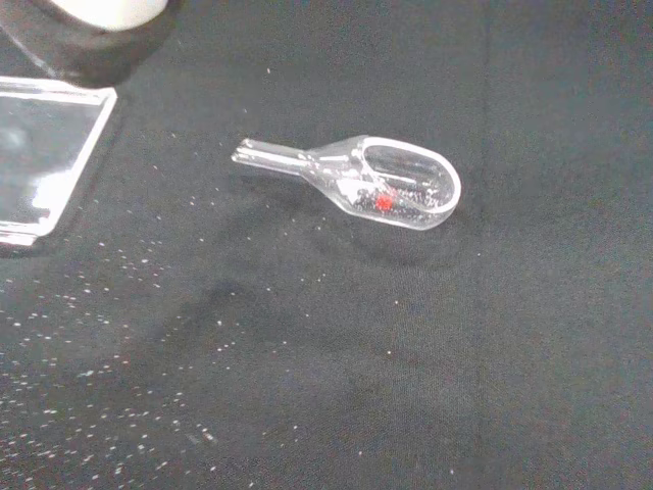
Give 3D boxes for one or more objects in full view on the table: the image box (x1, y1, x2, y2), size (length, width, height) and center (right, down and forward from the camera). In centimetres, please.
1. clear glass scoop: [232, 136, 461, 230]; [11.0, 3.7, 2.2]; [0.6, -3.3, 28.9] cm

